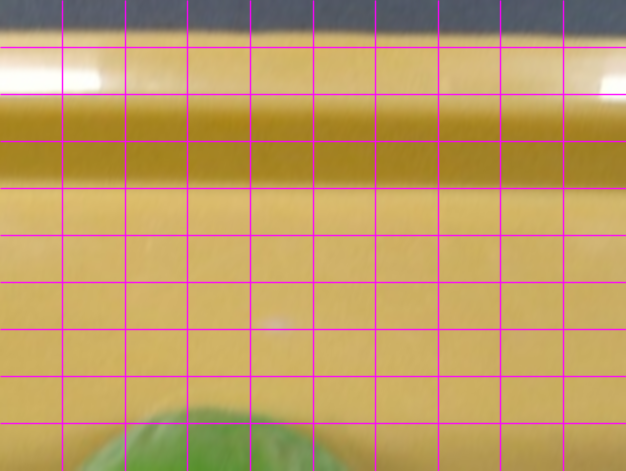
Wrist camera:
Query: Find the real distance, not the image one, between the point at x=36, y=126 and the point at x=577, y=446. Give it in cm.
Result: 13.1 cm.
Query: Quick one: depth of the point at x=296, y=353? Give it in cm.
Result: 19.6 cm.
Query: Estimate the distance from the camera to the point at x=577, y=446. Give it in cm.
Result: 19.7 cm.
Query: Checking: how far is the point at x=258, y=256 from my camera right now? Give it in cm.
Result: 19.7 cm.
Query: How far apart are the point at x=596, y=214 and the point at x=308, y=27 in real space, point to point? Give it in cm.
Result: 7.3 cm.
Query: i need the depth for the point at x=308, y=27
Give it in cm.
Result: 20.3 cm.
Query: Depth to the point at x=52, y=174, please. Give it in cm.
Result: 19.4 cm.
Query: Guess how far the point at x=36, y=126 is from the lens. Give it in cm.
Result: 18.0 cm.
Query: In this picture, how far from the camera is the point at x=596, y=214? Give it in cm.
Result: 20.1 cm.
